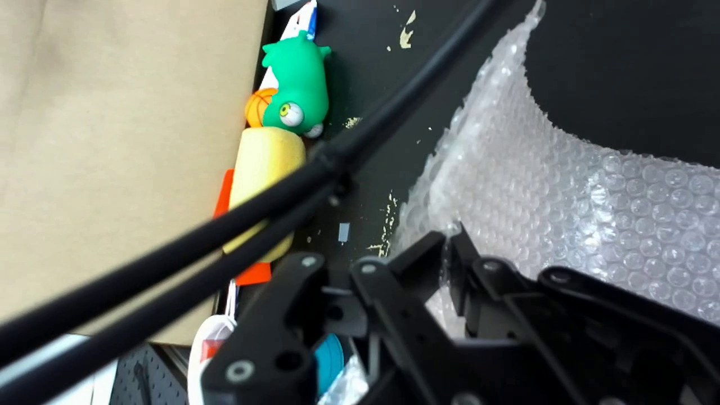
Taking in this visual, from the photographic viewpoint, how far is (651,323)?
3.96 inches

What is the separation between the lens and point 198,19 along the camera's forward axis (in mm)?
578

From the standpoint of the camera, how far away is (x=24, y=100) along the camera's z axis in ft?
1.667

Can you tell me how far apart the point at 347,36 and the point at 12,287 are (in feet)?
1.651

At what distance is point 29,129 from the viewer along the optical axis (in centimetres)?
50.9

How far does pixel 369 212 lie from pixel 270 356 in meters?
0.341

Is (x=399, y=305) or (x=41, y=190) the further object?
(x=41, y=190)

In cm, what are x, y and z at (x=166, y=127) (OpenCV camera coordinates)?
(-26.6, -10.3, 56.2)

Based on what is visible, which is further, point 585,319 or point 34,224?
point 34,224

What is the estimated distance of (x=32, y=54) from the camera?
513mm

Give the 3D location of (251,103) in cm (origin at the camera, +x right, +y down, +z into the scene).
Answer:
(-14.4, -13.0, 53.3)

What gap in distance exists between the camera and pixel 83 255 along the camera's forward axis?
0.524 m

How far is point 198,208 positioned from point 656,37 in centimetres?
53.1

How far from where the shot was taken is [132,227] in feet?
1.790

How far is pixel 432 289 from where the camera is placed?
0.117 meters

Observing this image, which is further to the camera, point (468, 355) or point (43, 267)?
point (43, 267)

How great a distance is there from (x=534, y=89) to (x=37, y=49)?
581 millimetres

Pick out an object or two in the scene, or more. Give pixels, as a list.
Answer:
- bubble wrap (506,163)
